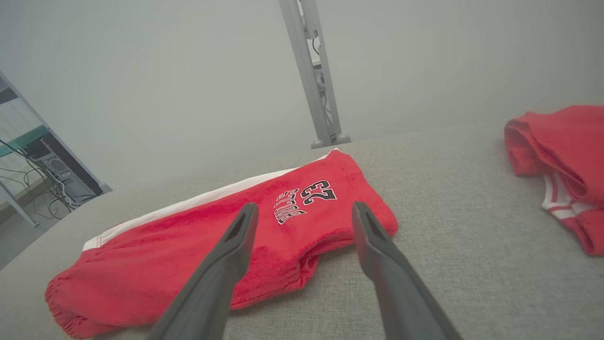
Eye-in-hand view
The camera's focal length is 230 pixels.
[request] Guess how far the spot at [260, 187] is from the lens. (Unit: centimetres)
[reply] About 26.6 centimeters
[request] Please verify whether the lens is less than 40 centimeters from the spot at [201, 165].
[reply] No
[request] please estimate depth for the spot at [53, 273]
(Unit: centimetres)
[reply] About 30.3 centimeters
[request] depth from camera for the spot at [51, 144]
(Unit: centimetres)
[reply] About 128.2 centimeters
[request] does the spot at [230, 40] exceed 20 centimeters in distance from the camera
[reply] Yes
